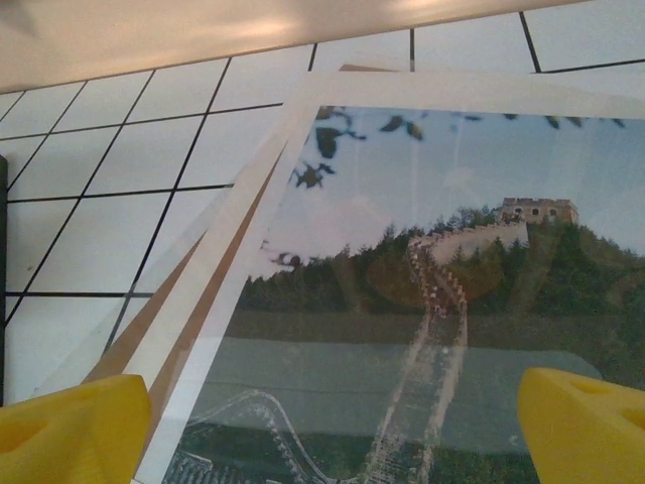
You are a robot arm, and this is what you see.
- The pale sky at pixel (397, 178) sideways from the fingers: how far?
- Right: 5.1 cm
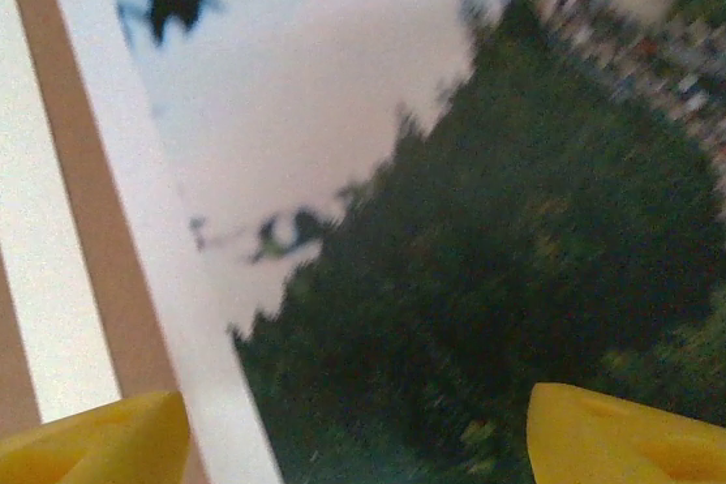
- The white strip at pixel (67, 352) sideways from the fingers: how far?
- Left: 7.8 cm
